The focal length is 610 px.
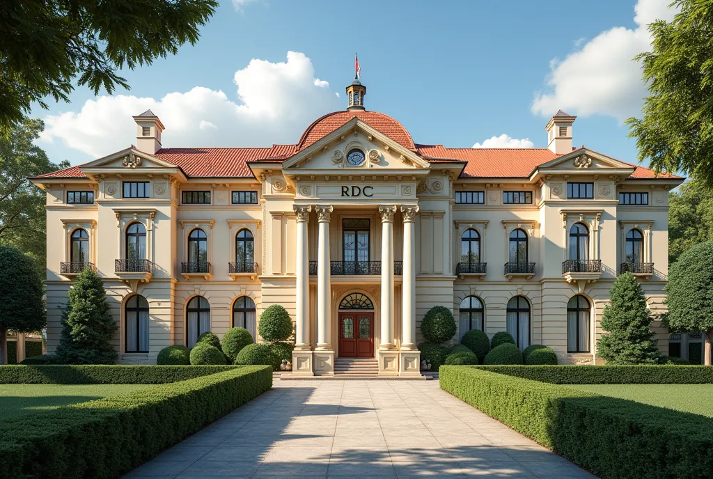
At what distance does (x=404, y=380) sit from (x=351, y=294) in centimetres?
640

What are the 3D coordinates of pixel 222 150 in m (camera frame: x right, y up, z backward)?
(-8.00, 5.30, -36.41)

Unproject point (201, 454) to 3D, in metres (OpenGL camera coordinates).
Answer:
(-2.84, -3.93, -11.16)

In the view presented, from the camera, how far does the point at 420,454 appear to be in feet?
36.1

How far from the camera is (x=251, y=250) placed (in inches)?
1288

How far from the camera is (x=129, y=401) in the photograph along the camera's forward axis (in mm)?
10797

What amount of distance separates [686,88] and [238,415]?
14957 millimetres

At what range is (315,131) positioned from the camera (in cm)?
3228

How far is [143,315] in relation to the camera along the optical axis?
104 ft

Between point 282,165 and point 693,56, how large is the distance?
1847cm

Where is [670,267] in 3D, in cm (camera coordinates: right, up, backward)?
(1587, -142, -3078)

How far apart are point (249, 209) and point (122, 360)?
10.1 metres

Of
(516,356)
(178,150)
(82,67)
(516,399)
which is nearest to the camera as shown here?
(82,67)

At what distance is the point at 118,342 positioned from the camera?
31.0m

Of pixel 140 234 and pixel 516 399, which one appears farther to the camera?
pixel 140 234

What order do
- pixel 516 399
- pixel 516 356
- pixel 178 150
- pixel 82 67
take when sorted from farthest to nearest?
1. pixel 178 150
2. pixel 516 356
3. pixel 516 399
4. pixel 82 67

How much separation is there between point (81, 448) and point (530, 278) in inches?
1084

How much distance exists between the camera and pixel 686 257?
2983 centimetres

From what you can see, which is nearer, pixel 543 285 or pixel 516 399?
pixel 516 399

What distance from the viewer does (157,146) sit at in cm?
3609

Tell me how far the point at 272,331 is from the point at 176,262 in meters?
7.30

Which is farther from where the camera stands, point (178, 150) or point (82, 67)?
point (178, 150)

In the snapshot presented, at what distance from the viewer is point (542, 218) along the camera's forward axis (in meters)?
32.1
